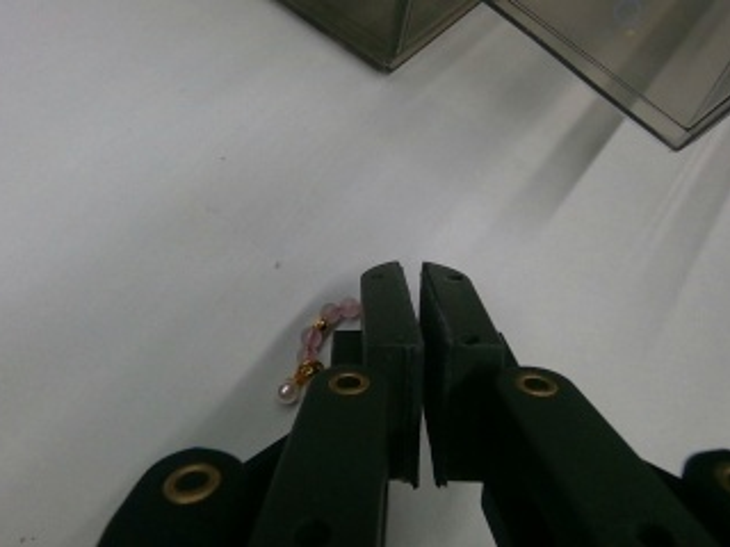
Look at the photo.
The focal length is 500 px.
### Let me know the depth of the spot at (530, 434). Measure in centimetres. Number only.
6.0

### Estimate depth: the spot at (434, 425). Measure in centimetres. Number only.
8.1

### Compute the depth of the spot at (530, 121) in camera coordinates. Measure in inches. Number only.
5.9

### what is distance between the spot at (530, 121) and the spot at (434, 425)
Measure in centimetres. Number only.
10.7

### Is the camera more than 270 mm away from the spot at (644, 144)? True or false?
False.

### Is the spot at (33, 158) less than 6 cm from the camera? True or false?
False.

